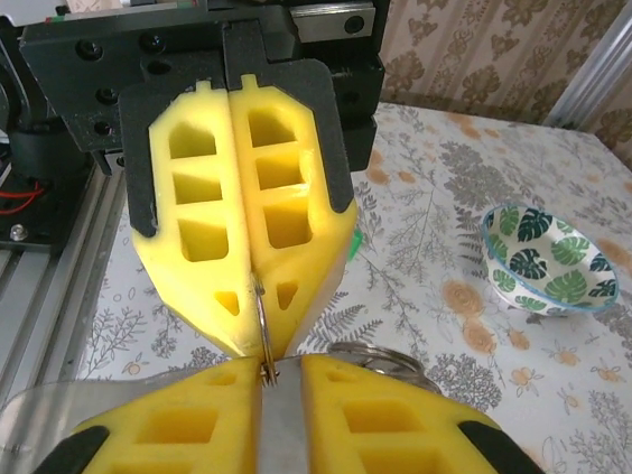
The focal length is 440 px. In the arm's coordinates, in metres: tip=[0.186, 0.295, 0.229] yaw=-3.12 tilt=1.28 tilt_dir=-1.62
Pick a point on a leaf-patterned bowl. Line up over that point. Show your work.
Leaf-patterned bowl: at (546, 269)
Going straight down, the gripper lands at: (282, 377)
Error right in the picture ~ 0.318 m
Error up in the picture ~ 0.234 m
Picture right, in the arm's axes = (cos(yaw), sin(yaw)) = (cos(-3.12), sin(-3.12)) = (-1.000, -0.022)
Picture up, in the arm's axes = (-sin(yaw), cos(yaw)) = (0.022, -1.000)
Move = error right * picture right + error up * picture up = 0.318 * (-1.000, -0.022) + 0.234 * (0.022, -1.000) = (-0.313, -0.241) m
Goal = tip + move = (0.186, 0.295) + (-0.313, -0.241) = (-0.127, 0.054) m
Distance to move = sqrt((-0.313)**2 + (-0.241)**2) = 0.395 m
Already lined up (within 0.02 m)? 0.395 >= 0.02, so no
